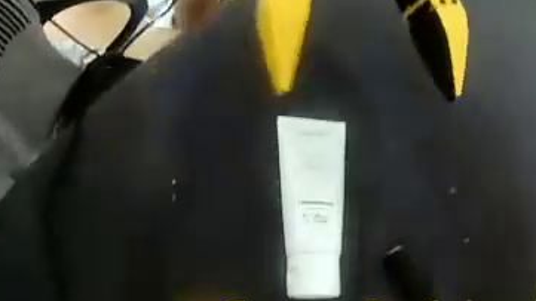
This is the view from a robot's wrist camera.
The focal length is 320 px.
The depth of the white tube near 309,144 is 20.1 cm.
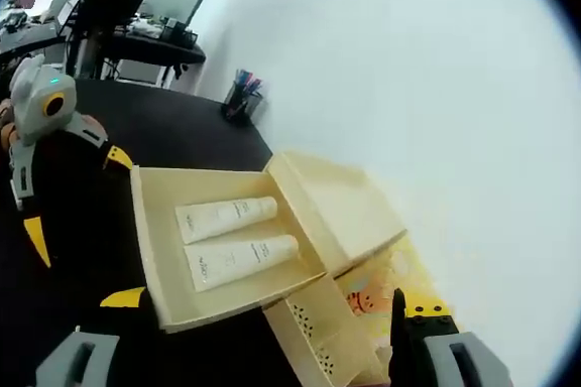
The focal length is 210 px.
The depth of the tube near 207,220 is 18.7 cm.
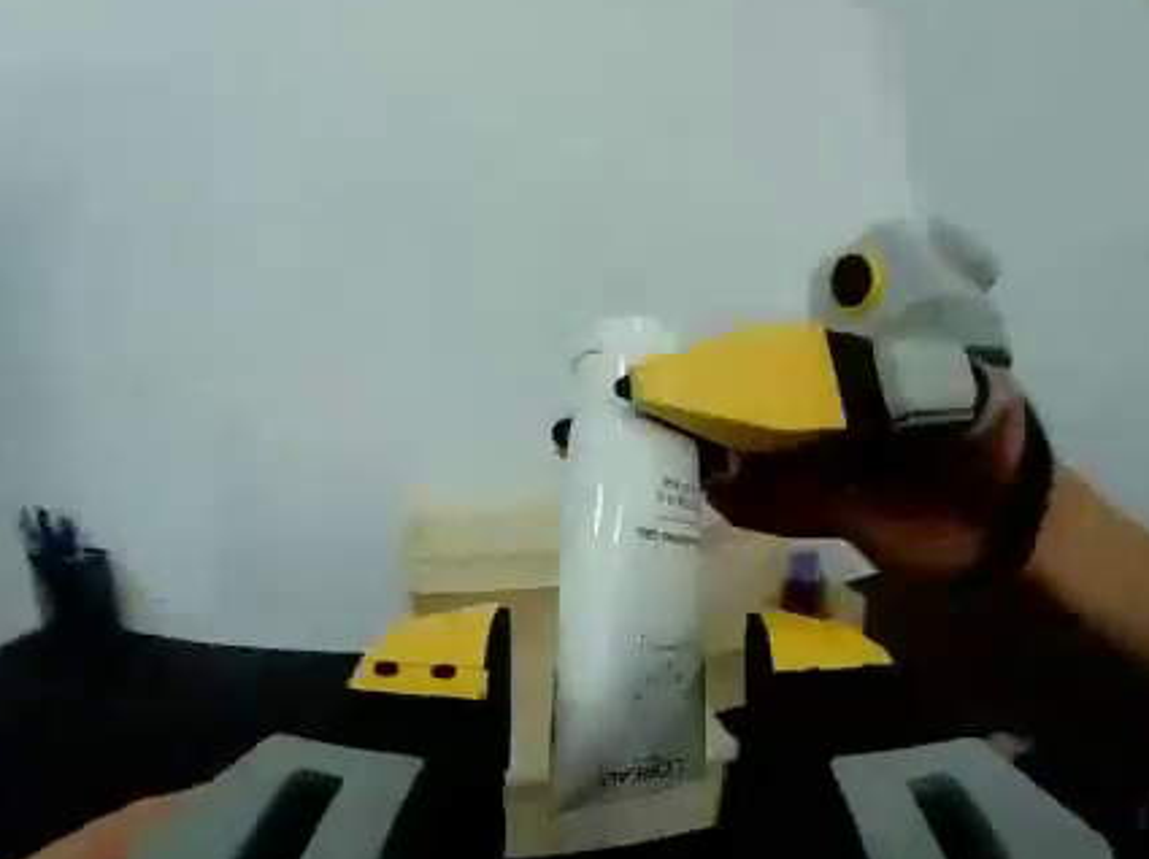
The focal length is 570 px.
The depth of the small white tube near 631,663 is 9.4 cm.
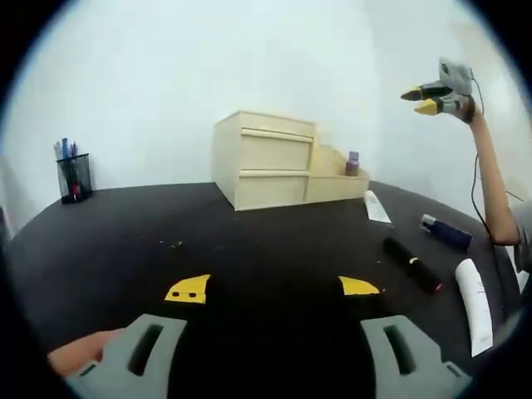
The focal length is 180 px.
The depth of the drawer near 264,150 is 25.5 cm.
